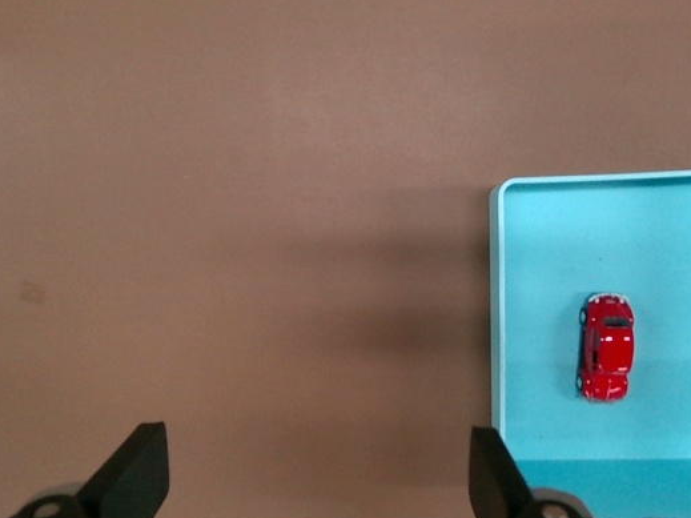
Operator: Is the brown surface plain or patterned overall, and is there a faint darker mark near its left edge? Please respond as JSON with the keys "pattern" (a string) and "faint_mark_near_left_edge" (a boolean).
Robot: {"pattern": "plain", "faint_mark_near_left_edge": true}
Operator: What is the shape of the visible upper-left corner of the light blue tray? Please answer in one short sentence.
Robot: The corner is rounded.
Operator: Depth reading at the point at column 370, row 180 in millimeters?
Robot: Roughly 524mm.
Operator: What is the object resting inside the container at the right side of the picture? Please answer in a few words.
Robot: A red toy car
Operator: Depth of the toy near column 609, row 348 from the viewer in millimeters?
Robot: Roughly 488mm.
